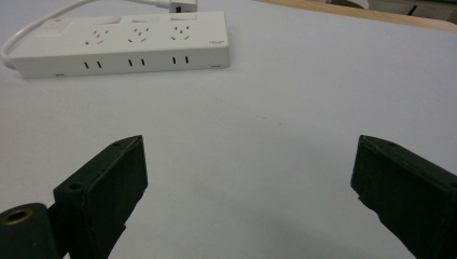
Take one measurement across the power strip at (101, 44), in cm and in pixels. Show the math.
Actual size ≈ 21.3 cm
Edge pixels: (14, 49), (227, 38)
Size in the image = √((227 - 14)² + (49 - 38)²) = 213 px
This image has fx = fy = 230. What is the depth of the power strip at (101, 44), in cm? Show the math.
Depth = focal length × actual size / size in the image = 230 × 21.3 / 213 = 23.0 cm
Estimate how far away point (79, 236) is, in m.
0.060
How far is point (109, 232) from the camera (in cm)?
6.8
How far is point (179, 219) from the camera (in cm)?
13.8
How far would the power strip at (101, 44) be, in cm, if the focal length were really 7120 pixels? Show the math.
Depth = focal length × actual size / size in the image = 7120 × 21.3 / 213 = 712.0 cm
